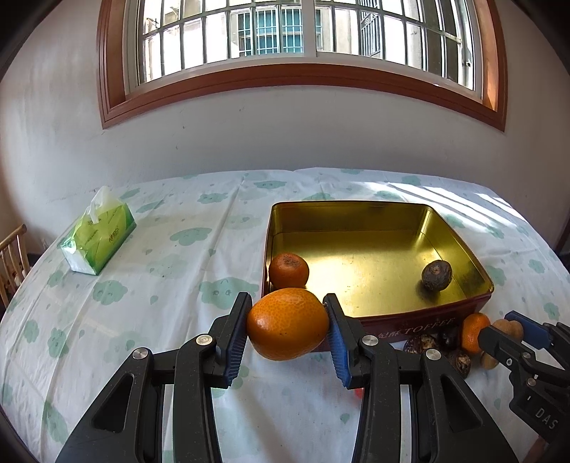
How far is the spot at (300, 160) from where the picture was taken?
624 mm
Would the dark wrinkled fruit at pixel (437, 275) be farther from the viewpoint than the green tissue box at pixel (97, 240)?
no
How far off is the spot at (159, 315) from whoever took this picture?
200 mm
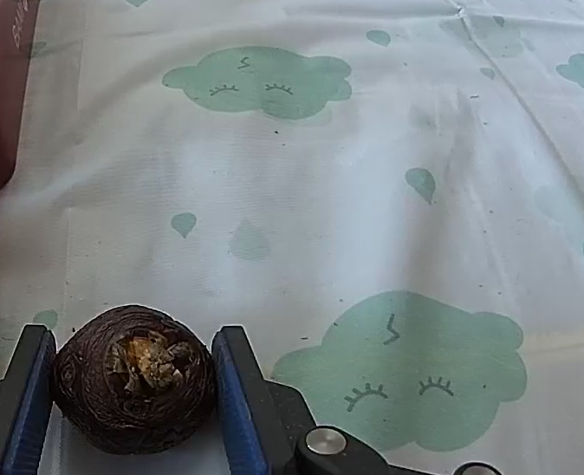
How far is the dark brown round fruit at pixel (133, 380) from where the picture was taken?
102 mm
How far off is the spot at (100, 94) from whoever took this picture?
186 mm
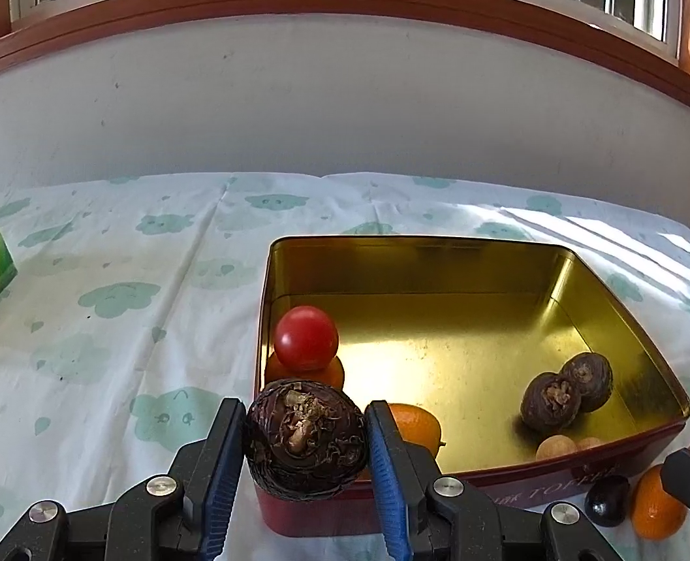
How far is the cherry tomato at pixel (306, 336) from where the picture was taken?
179 mm
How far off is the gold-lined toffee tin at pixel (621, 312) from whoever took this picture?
226 mm
